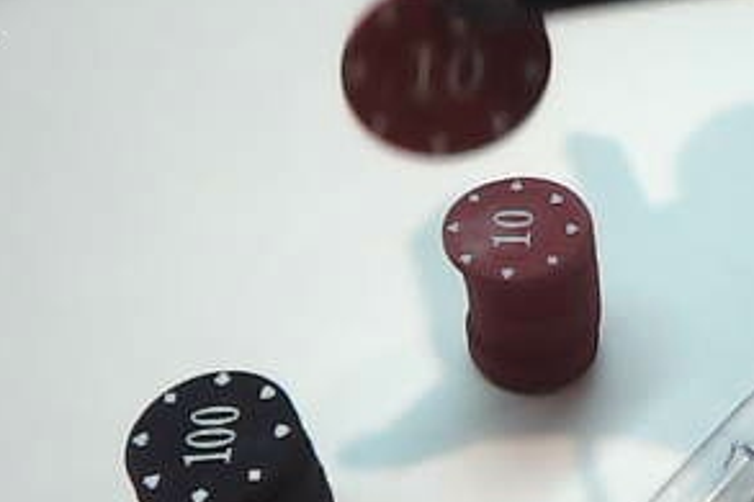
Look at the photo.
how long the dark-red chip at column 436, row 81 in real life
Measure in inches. Estimated 1.4 in.
